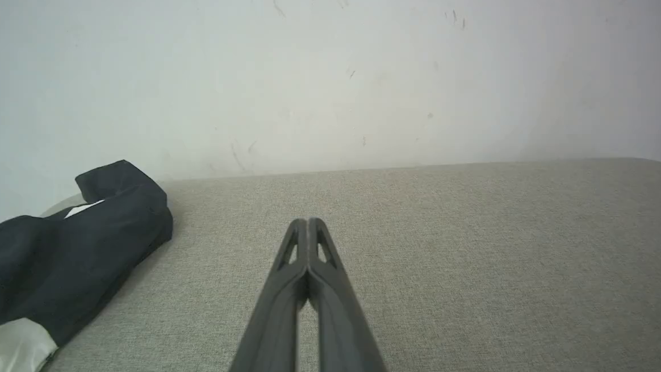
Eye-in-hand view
(1) Estimate the camera's range to the garment at (62, 255).
(a) 8.9 in (b) 17.0 in
Solution: (a) 8.9 in
(2) Estimate the camera's range to the spot at (506, 28).
(a) 9.2 in (b) 18.4 in (c) 4.6 in
Solution: (b) 18.4 in
(3) Estimate the camera's range to the spot at (237, 120).
(a) 44.7 in (b) 207.7 in (c) 20.7 in (d) 96.3 in
Solution: (c) 20.7 in
(4) Estimate the camera's range to the spot at (251, 64).
(a) 10.5 in (b) 3.3 in (c) 18.6 in (d) 5.9 in
Solution: (c) 18.6 in
(5) Estimate the camera's range to the spot at (485, 305).
(a) 9.2 in (b) 4.6 in
Solution: (a) 9.2 in
